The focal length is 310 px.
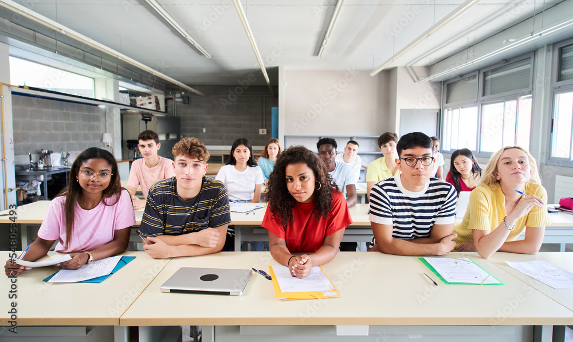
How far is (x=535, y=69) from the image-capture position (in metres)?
4.69

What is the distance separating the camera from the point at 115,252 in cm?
169

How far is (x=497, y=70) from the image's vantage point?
5.68 m

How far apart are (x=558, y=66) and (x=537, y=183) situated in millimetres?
3741

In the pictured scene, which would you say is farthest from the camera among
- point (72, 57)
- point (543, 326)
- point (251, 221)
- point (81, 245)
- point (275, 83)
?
point (275, 83)

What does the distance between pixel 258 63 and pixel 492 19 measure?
4.64 m

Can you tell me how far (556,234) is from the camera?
2.41 meters

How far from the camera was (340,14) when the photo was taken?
14.5 feet

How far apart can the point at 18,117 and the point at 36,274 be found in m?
4.49

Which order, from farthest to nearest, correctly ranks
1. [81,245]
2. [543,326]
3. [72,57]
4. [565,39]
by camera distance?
[72,57], [565,39], [81,245], [543,326]

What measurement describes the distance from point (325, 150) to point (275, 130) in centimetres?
493

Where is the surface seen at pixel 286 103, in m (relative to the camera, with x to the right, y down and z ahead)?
(-0.01, -1.74, 7.97)

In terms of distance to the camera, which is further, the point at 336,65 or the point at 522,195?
the point at 336,65

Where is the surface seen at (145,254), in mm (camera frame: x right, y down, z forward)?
(-774, 457, 1699)

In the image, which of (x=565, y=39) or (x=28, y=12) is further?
(x=565, y=39)

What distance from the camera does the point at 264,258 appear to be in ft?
5.46

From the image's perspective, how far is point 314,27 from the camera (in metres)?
4.93

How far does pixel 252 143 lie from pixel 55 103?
552 cm

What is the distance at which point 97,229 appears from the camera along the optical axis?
1.71 metres

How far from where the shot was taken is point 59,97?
4.86m

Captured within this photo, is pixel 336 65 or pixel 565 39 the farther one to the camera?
pixel 336 65

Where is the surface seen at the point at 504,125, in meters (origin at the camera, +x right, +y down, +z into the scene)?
(3.88, -0.82, 5.50)

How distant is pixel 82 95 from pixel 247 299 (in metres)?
6.73
